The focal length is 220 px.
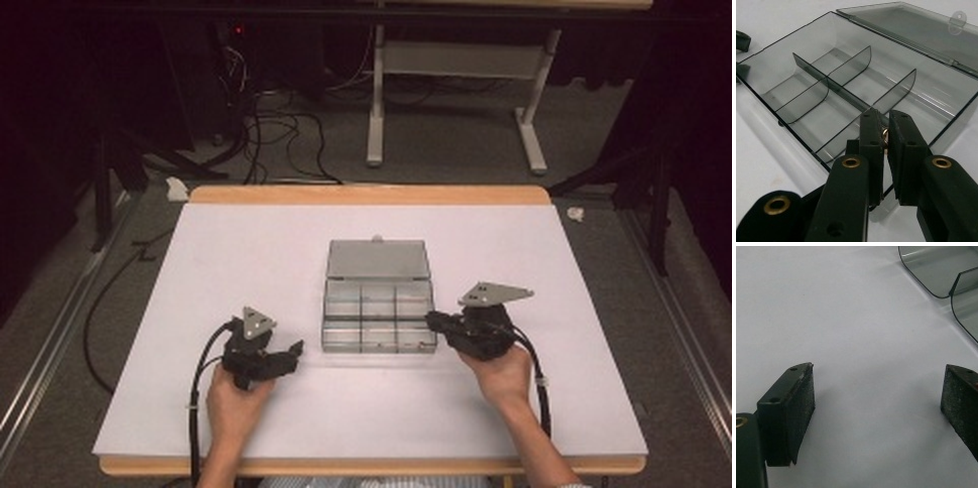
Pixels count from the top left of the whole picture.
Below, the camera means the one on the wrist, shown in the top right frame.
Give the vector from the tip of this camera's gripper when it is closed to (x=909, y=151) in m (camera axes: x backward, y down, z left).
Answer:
(0.038, 0.004, -0.005)

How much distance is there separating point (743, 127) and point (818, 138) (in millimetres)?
81

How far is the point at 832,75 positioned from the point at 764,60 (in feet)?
0.230

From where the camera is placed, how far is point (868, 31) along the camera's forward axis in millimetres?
213

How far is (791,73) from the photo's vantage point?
0.251 metres

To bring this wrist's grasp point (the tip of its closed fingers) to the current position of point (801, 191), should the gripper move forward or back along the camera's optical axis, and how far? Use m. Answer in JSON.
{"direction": "forward", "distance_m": 0.059}

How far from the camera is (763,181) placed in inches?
7.15

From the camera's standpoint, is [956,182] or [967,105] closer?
[956,182]

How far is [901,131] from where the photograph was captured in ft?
0.273

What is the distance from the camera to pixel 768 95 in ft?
0.788

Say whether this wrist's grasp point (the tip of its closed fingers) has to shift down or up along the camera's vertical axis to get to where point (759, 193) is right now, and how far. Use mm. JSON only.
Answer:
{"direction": "down", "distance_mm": 51}

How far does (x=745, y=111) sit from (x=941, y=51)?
0.732 feet

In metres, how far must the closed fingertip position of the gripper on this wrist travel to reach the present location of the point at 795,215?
0.066

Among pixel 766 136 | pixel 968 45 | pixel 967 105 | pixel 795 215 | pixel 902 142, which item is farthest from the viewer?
pixel 968 45

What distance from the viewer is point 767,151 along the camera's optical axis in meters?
0.198

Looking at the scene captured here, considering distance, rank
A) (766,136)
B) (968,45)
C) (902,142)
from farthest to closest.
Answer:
(968,45) → (766,136) → (902,142)

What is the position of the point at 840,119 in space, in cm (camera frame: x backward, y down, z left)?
(-20.6, -0.1, 1.5)

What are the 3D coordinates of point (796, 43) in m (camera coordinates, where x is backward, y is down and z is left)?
(-0.236, -0.082, 0.064)

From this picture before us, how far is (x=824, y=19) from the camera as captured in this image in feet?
0.790

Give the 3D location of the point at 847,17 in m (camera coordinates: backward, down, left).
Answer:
(-0.228, -0.108, 0.010)

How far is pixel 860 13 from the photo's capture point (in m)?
0.321

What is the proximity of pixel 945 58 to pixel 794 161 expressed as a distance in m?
0.151

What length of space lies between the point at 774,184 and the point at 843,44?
0.575 feet

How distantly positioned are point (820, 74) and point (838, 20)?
0.234 feet

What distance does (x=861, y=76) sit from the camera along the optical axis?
0.778ft

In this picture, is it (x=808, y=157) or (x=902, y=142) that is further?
(x=808, y=157)

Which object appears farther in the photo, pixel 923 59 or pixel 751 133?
pixel 751 133
